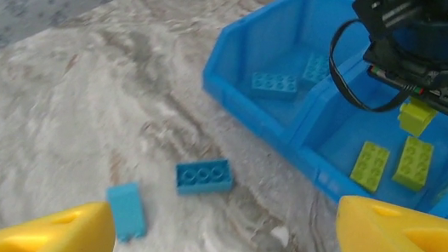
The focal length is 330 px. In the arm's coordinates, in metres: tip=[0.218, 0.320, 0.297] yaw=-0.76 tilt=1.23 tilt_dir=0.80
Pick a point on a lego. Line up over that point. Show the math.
Lego: at (204, 177)
Where the gripper would land: below the picture
Offset right in the picture ≈ -0.018 m
Offset up in the picture ≈ 0.164 m
Picture right, in the arm's axes = (cos(yaw), sin(yaw)) = (cos(-0.76), sin(-0.76)) = (0.725, -0.689)
Picture up, in the arm's axes = (-sin(yaw), cos(yaw)) = (0.689, 0.725)
Move = offset right · picture right + offset up · picture up = -0.018 · (0.725, -0.689) + 0.164 · (0.689, 0.725) = (0.100, 0.131) m
Target = tip + move = (0.218, 0.320) + (0.100, 0.131) = (0.318, 0.451) m
Length of the move = √(0.100² + 0.131²) = 0.165 m
Already lined up (within 0.02 m)? 0.165 ≥ 0.02, so no
